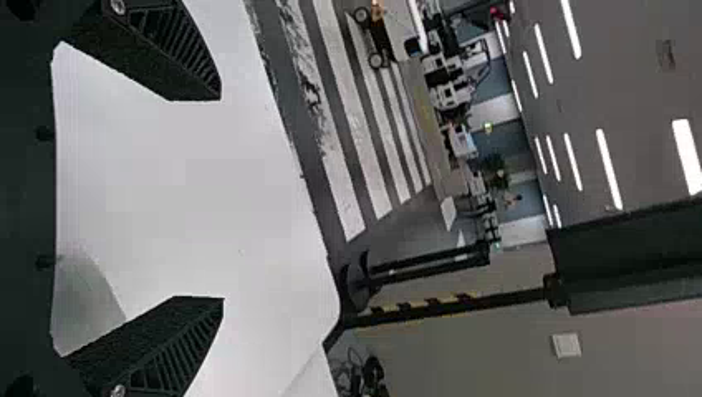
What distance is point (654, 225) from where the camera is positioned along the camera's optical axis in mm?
1240

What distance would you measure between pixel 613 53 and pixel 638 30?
769mm

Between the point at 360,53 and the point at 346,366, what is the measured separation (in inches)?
131.06

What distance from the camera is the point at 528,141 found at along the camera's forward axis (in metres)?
13.787

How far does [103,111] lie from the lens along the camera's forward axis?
12.39 inches

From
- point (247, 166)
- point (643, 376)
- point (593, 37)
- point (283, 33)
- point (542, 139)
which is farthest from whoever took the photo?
point (542, 139)

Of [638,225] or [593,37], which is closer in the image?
[638,225]

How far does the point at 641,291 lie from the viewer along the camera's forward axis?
129.3cm

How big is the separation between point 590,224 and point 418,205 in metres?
3.511

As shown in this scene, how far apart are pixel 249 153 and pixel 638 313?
7.207ft

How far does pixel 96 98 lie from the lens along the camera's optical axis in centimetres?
31.2

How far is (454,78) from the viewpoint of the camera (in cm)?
907.6

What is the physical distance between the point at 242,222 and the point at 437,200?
6.224 m

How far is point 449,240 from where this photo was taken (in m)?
6.548

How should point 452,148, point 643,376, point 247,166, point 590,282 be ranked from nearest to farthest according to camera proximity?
point 247,166
point 590,282
point 643,376
point 452,148

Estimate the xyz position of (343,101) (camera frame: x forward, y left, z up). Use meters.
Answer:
(3.185, 0.116, 0.844)

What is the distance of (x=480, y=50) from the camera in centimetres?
1142.5

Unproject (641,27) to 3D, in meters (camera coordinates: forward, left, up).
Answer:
(3.468, -2.769, 1.653)

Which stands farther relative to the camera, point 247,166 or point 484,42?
point 484,42

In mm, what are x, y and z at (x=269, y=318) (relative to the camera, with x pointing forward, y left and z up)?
(443, 108, -150)

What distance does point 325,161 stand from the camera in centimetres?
252.9

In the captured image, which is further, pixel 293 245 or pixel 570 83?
pixel 570 83

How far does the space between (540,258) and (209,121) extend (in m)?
2.592
